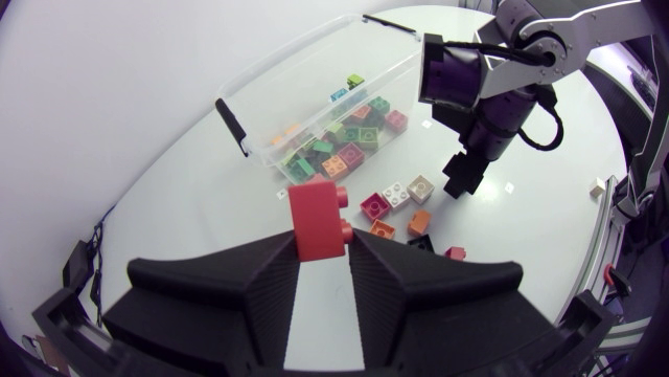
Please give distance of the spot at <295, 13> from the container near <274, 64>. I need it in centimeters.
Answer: Around 37.2 cm, point to point.
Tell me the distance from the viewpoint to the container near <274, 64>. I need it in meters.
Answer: About 0.344 m.
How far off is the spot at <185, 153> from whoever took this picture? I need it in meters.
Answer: About 0.537 m from the camera.
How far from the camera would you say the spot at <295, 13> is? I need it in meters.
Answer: It's roughly 0.577 m from the lens.
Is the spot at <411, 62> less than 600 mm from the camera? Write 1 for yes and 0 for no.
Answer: 1
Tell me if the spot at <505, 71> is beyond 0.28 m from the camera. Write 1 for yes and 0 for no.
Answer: 0
